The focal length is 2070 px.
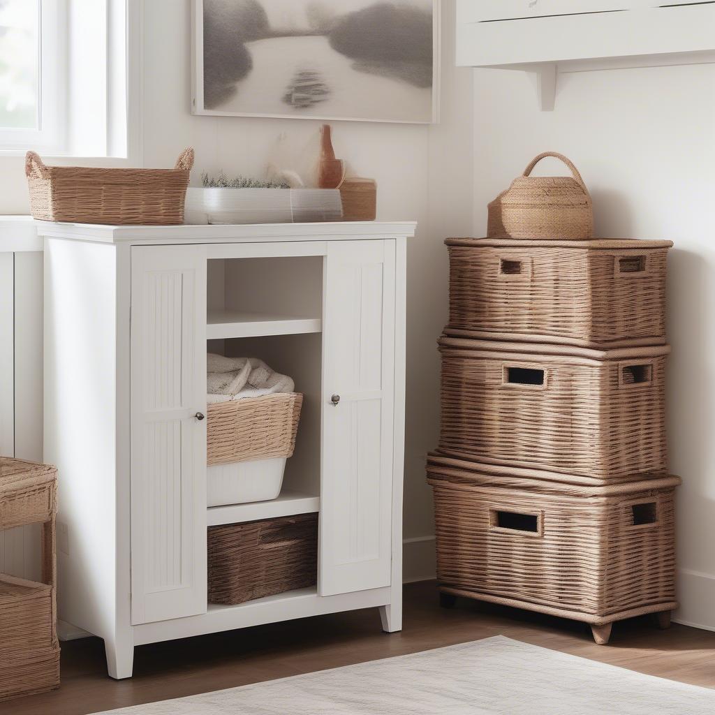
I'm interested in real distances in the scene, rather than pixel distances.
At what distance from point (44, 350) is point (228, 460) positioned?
0.53 m

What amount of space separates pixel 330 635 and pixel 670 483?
96 cm

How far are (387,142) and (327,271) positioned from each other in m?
1.17

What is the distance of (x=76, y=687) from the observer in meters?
4.54

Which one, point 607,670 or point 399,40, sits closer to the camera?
point 607,670

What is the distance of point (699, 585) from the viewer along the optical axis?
5392mm

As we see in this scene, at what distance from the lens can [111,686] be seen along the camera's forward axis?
455 centimetres

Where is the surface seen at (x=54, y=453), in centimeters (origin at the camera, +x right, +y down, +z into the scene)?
(-72, 23, 489)

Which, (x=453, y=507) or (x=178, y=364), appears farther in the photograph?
(x=453, y=507)

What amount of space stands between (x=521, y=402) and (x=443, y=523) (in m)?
0.48

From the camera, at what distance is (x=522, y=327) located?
17.6 ft

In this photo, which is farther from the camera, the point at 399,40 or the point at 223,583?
the point at 399,40

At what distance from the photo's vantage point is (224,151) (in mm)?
5463

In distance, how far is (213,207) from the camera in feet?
15.7

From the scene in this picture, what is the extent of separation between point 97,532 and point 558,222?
4.88ft

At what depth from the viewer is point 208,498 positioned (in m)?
4.81

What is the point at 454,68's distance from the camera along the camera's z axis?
20.2 feet

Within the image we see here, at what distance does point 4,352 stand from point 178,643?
856 mm

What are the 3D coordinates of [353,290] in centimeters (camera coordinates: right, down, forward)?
(-1, -16, 504)

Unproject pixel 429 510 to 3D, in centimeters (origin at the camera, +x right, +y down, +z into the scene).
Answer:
(22, 47, 632)

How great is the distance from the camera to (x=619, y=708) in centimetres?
435
